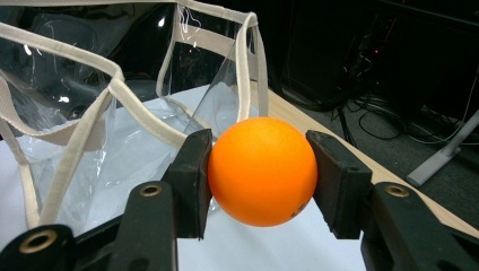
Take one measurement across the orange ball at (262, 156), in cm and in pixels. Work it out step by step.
Actual size ≈ 3.9 cm
Endpoints: (262, 117), (262, 226)
Size in pixels = 226 - 117 = 109 px
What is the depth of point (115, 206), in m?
0.292
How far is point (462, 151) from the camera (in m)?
1.381
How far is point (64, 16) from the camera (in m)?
0.252
